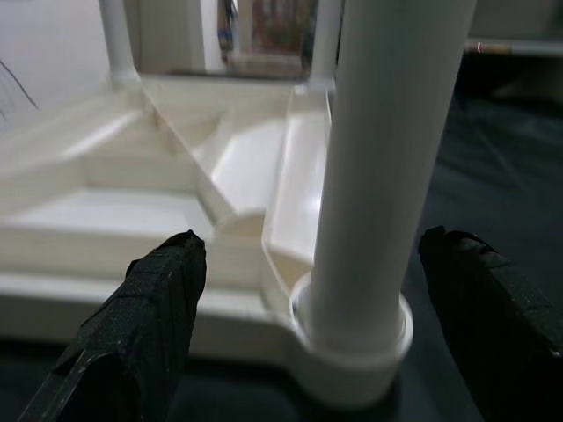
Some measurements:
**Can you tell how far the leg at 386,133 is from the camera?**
Maybe 10.3 centimetres.

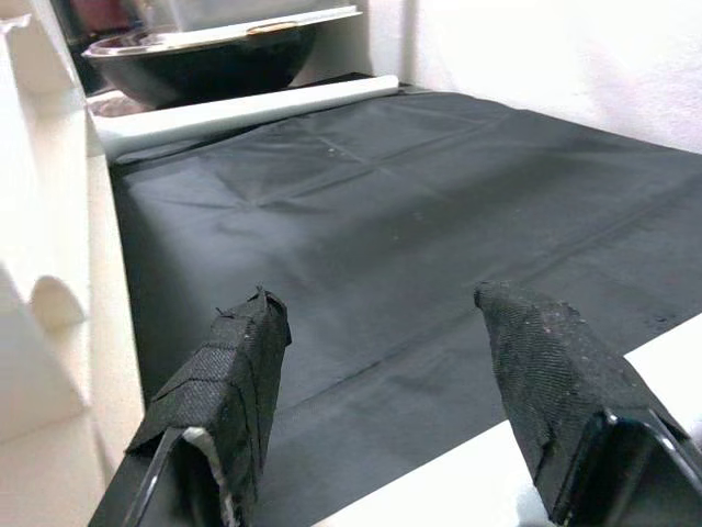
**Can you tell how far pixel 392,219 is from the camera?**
Maybe 38.1 centimetres.

